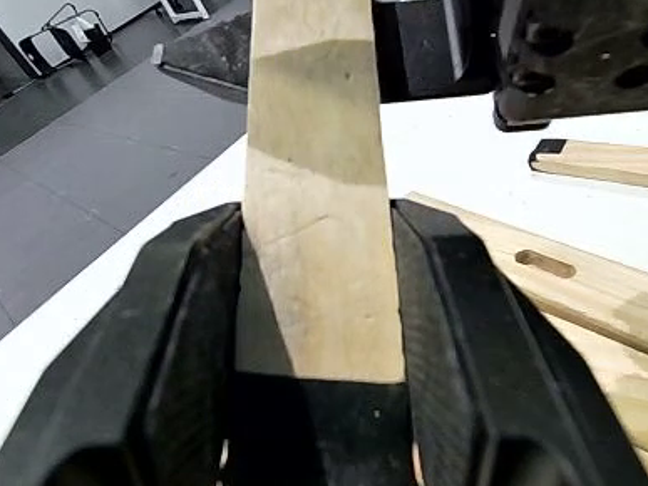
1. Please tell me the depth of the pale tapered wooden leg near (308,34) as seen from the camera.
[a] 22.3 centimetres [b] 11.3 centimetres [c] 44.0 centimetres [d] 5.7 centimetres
b
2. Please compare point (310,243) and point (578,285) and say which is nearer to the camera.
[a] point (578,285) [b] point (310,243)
b
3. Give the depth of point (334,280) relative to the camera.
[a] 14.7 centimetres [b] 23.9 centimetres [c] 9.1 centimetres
c
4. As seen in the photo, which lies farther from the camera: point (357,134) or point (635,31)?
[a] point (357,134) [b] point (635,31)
a
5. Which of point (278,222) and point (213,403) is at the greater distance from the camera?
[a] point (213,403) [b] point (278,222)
b
